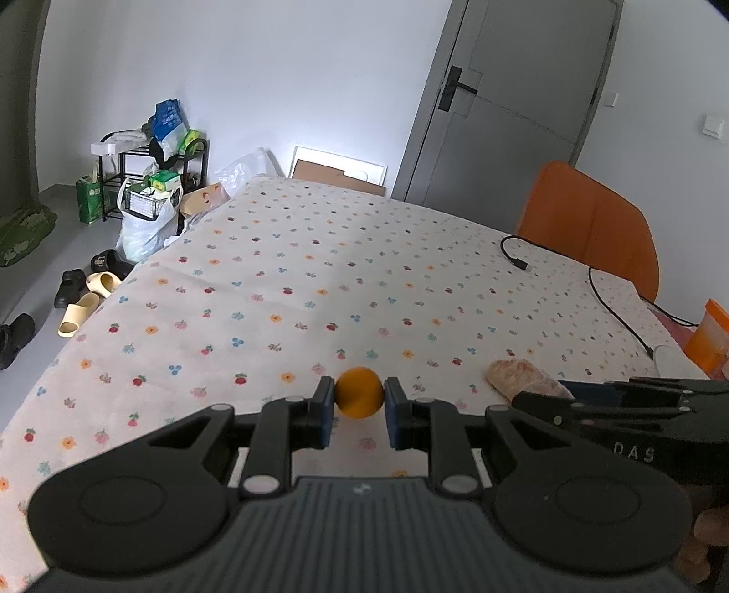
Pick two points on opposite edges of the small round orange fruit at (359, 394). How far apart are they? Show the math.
True size ~ 2.3 cm
Edges: (347, 370), (370, 415)
Apparent size = sqrt((370 - 347)**2 + (415 - 370)**2) = 51 px
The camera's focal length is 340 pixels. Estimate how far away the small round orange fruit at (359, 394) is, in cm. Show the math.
Distance = focal length * true size / apparent size = 340 * 2.3 / 51 = 15.3 cm
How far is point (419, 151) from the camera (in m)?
1.53
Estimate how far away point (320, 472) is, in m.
0.14
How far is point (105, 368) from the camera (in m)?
0.15
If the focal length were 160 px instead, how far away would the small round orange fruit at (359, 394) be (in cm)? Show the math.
Distance = focal length * true size / apparent size = 160 * 2.3 / 51 = 7.2 cm
